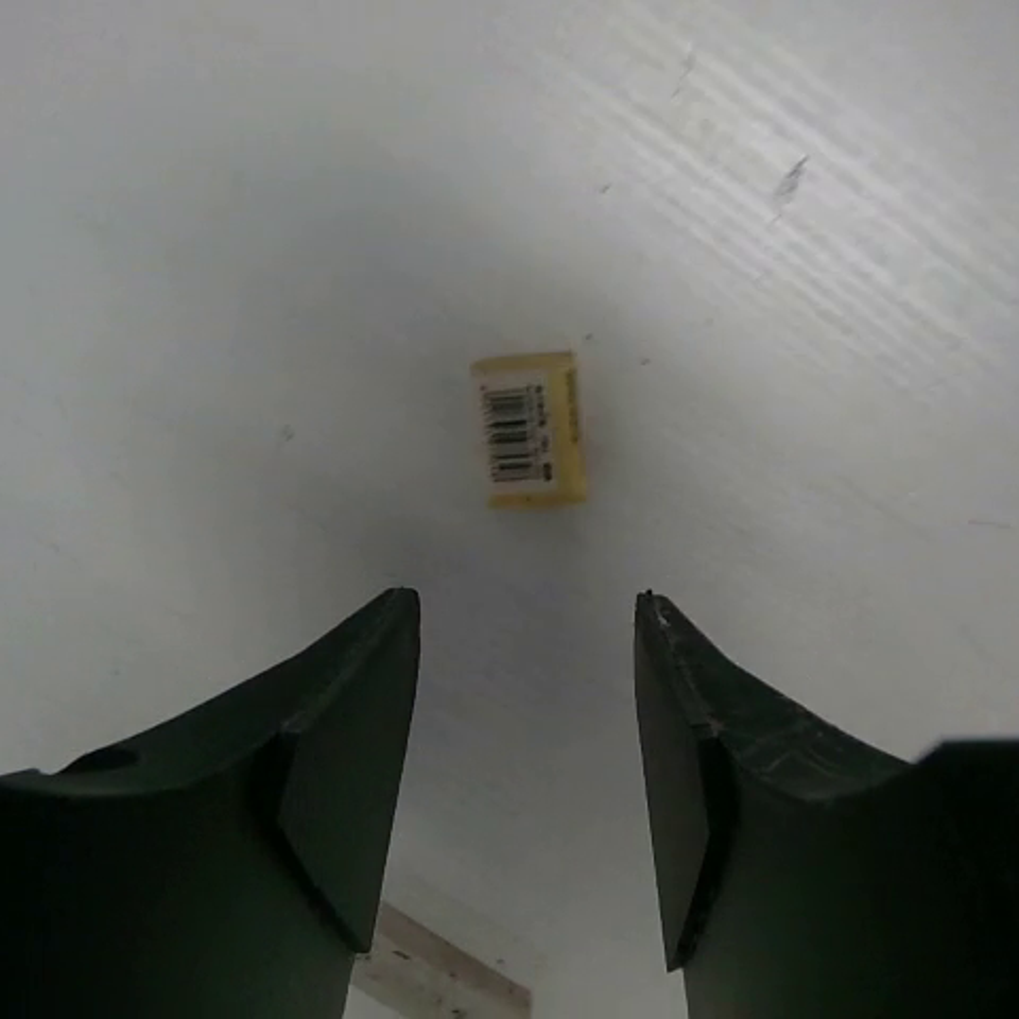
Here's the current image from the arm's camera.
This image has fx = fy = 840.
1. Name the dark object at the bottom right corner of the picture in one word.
Gripper
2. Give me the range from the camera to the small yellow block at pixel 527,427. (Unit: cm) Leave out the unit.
17.8
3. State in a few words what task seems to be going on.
Picking up a small object
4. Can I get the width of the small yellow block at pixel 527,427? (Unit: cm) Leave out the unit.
2.0
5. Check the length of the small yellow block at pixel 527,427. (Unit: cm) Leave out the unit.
3.2
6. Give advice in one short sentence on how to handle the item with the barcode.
Center the open jaws around its sides and close them gently.
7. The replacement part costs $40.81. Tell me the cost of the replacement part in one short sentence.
The replacement part costs $40.81.
